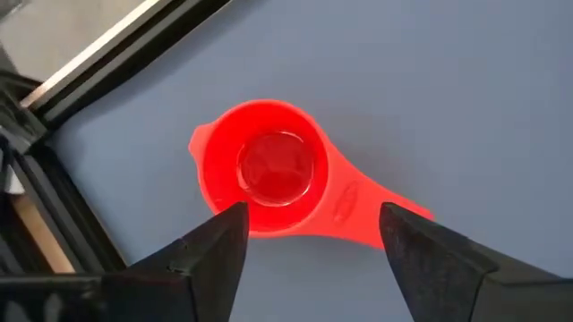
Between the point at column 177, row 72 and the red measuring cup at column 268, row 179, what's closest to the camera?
The red measuring cup at column 268, row 179.
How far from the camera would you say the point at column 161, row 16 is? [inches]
Around 8.2 in.
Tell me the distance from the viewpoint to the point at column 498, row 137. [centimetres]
Around 19.3 cm.
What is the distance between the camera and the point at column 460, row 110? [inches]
Around 7.7 in.
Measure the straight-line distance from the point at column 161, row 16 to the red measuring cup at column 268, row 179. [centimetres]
Around 14.2 cm.
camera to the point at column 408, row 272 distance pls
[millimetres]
Around 85 mm.
